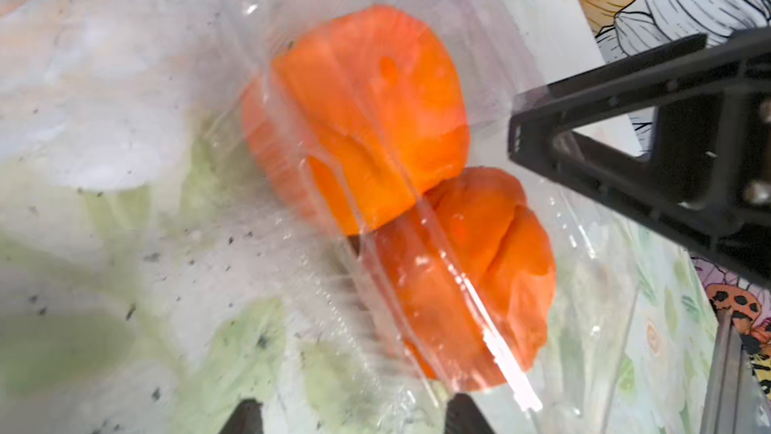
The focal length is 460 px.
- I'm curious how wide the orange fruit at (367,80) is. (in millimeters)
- Around 74 mm across.
